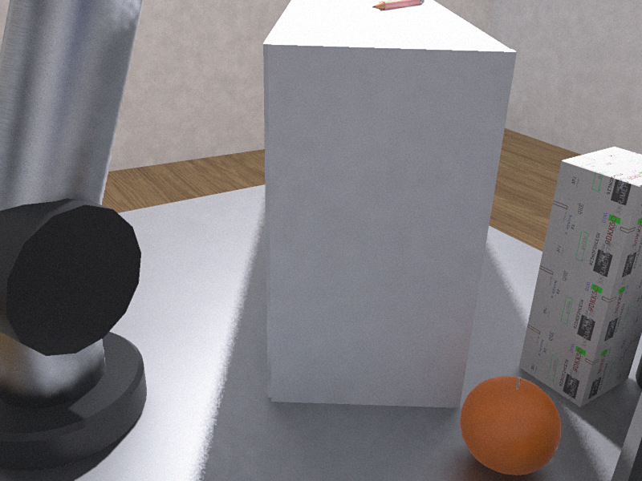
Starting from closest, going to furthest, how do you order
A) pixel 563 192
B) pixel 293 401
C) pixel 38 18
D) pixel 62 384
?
1. pixel 38 18
2. pixel 62 384
3. pixel 563 192
4. pixel 293 401

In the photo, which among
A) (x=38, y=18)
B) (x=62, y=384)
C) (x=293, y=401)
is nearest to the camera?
(x=38, y=18)

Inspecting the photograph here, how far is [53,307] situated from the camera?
40.5 cm

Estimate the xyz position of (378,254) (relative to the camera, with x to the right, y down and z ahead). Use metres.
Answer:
(0.042, 0.010, 0.459)

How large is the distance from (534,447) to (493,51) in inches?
10.46

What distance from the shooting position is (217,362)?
567 mm

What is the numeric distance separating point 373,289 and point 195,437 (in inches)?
7.10

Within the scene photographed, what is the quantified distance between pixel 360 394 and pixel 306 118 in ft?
0.78

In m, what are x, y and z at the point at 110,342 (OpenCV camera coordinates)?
(-0.180, 0.088, 0.531)

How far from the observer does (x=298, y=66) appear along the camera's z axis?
0.40 metres

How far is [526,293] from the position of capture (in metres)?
0.69

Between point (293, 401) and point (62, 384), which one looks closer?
point (62, 384)

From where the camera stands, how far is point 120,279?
44.9 centimetres

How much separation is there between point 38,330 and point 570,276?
399mm

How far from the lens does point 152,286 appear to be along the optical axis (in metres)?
0.69

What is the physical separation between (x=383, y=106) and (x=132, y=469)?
1.032 feet

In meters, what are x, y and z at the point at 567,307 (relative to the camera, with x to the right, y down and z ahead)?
(0.203, 0.055, 0.512)

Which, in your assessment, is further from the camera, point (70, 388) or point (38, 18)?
point (70, 388)

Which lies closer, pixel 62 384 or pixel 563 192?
pixel 62 384

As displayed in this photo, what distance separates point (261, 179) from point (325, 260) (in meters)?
2.39

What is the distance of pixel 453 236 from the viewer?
0.45 m

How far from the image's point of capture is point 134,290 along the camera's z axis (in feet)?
1.52

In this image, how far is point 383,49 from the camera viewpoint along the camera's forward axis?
39.4 cm
